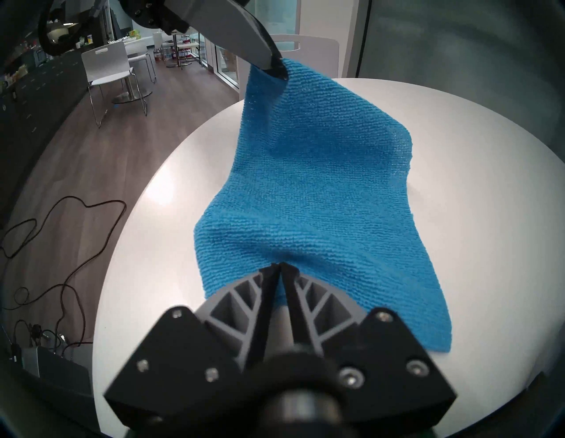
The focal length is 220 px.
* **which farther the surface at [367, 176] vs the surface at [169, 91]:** surface at [169, 91]
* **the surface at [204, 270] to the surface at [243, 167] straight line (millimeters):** 91
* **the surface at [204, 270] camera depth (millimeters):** 116
